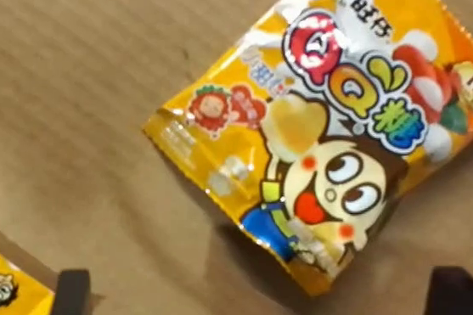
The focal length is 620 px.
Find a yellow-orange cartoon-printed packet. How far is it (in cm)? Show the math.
Pixel: (357, 88)
Edge pixels: (228, 214), (445, 10)
Size in pixels = √((445 - 228)² + (214 - 10)²) = 298 px
True size ≈ 11.0 cm
Depth = focal length · true size / size in pixels = 620 · 11.0 / 298 = 22.9 cm
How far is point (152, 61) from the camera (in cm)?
23.0
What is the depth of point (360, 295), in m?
0.245
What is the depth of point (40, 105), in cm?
22.8
